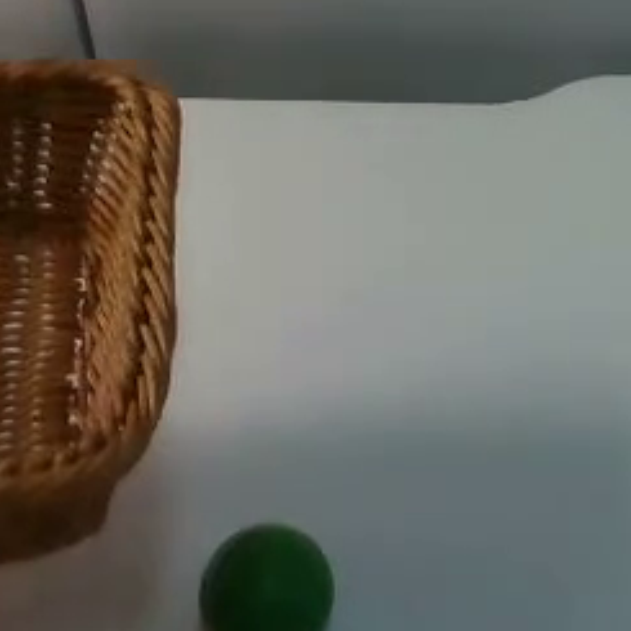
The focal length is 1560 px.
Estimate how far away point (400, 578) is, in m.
0.54
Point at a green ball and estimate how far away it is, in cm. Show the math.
Position in the image: (266, 585)
Opposite edges: (206, 627), (328, 566)
Apparent size = √((328 − 206)² + (627 − 566)²) = 136 px
True size ≈ 4.3 cm
Distance = focal length × true size / apparent size = 1560 × 4.3 / 136 = 49.3 cm
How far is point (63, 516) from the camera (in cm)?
44.9
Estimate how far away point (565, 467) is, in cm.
58.1
